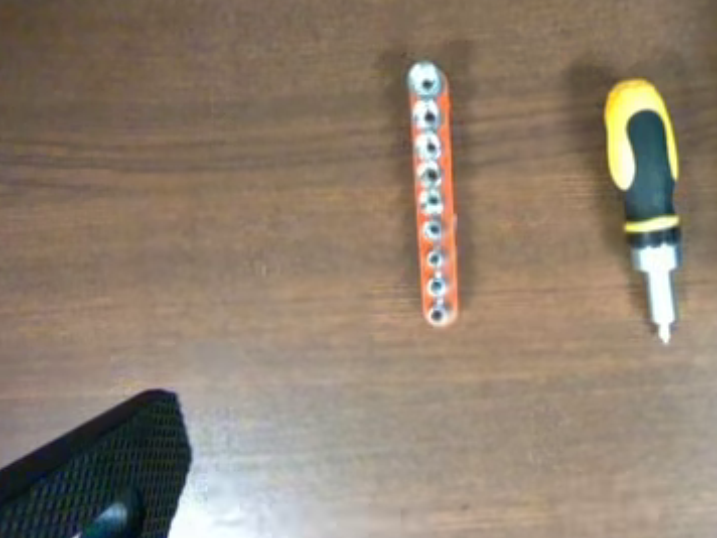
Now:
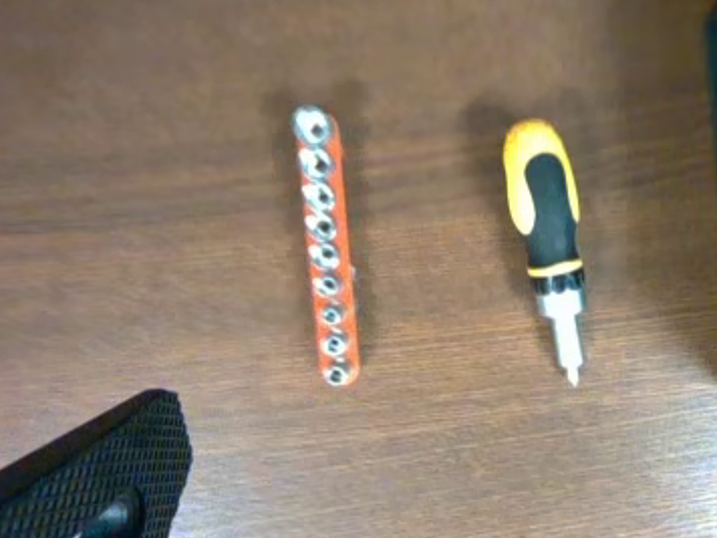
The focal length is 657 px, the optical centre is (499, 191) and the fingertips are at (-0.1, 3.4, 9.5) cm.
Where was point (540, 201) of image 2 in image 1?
[640, 157]
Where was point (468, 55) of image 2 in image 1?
[573, 16]
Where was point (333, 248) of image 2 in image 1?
[438, 195]
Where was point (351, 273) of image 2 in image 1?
[454, 220]
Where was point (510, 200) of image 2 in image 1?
[610, 156]
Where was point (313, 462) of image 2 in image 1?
[411, 398]
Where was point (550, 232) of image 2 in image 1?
[649, 188]
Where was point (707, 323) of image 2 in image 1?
out of view
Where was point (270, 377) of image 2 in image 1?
[375, 316]
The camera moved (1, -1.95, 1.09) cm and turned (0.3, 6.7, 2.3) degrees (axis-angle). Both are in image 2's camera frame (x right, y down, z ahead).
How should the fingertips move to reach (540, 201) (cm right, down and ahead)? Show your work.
In image 1: (640, 157)
Lens distortion: small
Corrected for the turn = (640, 157) rotated by (-0.3, -6.7, -2.3) degrees = (560, 157)
Shift in y = 157 - 201 = -44 px
Pixels from centre = 157 - 191 = -34 px
Depth = (focal length × move down - pixels from centre × move ahead) / shift = (657 × (-1.95) - (-34) × 1.09) / (-44) = (-1281.15 - (-37.06)) / (-44) = -1244.09 / (-44) = 28.3 cm
Right of the camera = (x - centre x) × depth / focal length = (540 - 499) × 28.3 / 657 = 1.8 cm
Down from the camera = (y - centre y) × depth / focal length = (201 - 191) × 28.3 / 657 = 0.4 cm
From the fingertips = (right, down, depth) - fingertips = (1.8, 0.4, 28.3) - (-0.1, 3.4, 9.5) = (1.9, -3.0, 18.8) cm
If I closed now, would that point be between the fingertips? no
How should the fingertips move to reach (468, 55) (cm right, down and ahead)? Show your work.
In image 1: (573, 16)
Lens distortion: small
Corrected for the turn = (573, 16) rotated by (-0.3, -6.7, -2.3) degrees = (489, 19)
Shift in y = 19 - 55 = -36 px
Pixels from centre = 19 - 191 = -172 px
Depth = (focal length × move down - pixels from centre × move ahead) / shift = (657 × (-1.95) - (-172) × 1.09) / (-36) = (-1281.15 - (-187.48)) / (-36) = -1093.67 / (-36) = 30.4 cm
Right of the camera = (x - centre x) × depth / focal length = (468 - 499) × 30.4 / 657 = -1.4 cm
Down from the camera = (y - centre y) × depth / focal length = (55 - 191) × 30.4 / 657 = -6.3 cm
From the fingertips = (right, down, depth) - fingertips = (-1.4, -6.3, 30.4) - (-0.1, 3.4, 9.5) = (-1.3, -9.7, 20.9) cm
If I closed now, would that point be between the fingertips? no
